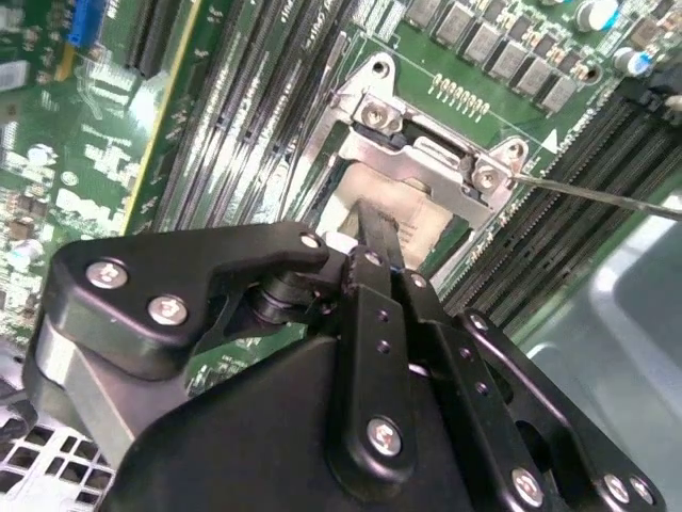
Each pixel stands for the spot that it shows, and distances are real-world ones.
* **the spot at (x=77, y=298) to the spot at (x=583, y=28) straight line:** 15.6 cm
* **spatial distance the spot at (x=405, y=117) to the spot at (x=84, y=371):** 12.0 cm
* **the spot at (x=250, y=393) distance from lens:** 6.9 cm
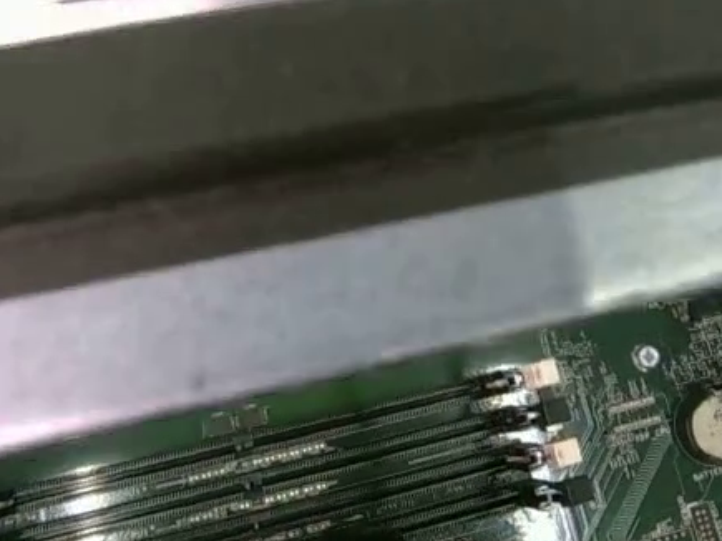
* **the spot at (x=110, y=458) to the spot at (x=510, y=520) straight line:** 11.0 cm
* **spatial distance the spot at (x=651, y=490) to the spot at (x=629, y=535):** 1.4 cm
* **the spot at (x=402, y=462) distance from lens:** 17.8 cm
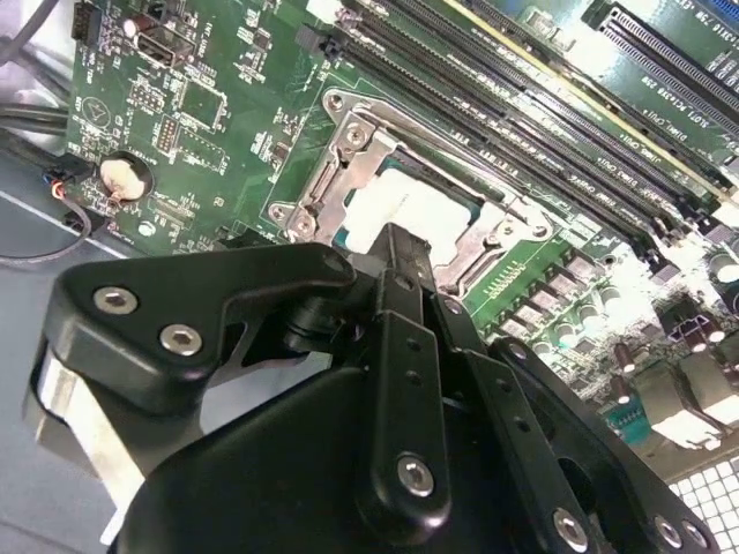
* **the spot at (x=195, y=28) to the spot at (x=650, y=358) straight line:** 24.2 cm
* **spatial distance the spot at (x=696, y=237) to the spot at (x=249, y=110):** 17.2 cm
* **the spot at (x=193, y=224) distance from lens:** 21.7 cm
